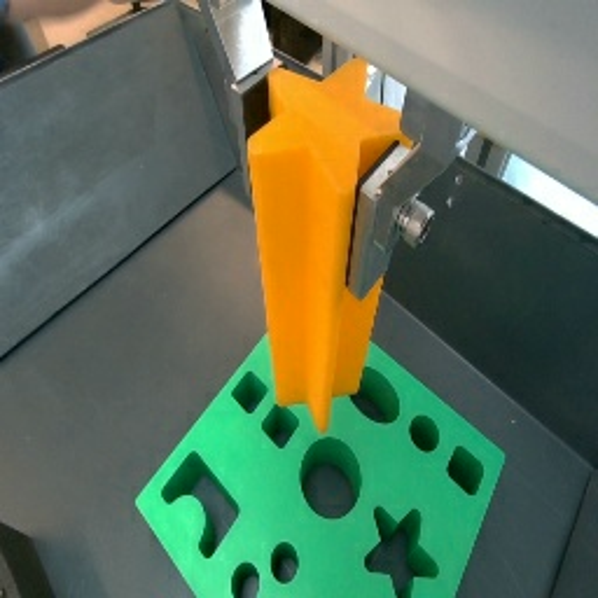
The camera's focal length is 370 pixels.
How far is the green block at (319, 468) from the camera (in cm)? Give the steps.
Real span ≈ 29.8 cm
Endpoints: (160, 468), (501, 468)
Apparent span = 501 − 160 = 341 px
Distance from the camera = focal length × real span / apparent span = 370 × 29.8 / 341 = 32.3 cm
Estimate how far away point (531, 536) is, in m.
0.33
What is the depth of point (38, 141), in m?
0.45
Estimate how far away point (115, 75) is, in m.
0.50
